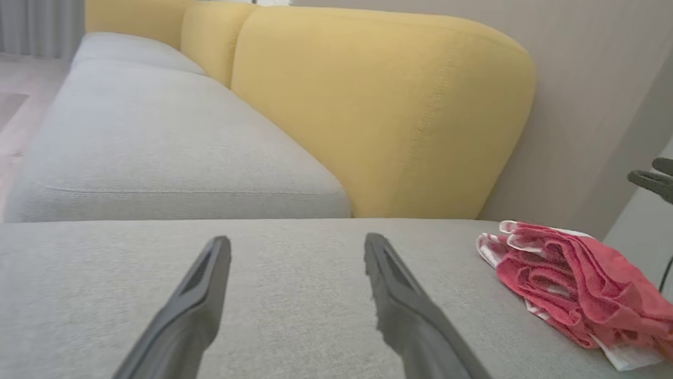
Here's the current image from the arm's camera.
Q: What distance is there between the garment at 588,293 and the yellow back cushion at 378,104, in cm? Write numbers in words.
A: forty-nine centimetres
Q: What distance is there between the point at 564,216 and the point at 10,159, in cm? Write numbers in words.
A: one hundred sixty-two centimetres
Q: What distance is there between the point at 452,148 and the point at 31,28, in cm? Write numbers in words.
A: three hundred fifty-one centimetres
Q: What distance is there between the point at 112,54 and the point at 83,79, in cm? Write numbers in words.
A: sixty-three centimetres
Q: In this picture, how far from the camera is the yellow back cushion at 378,104, in cm? Write numbers in words.
A: seventy centimetres
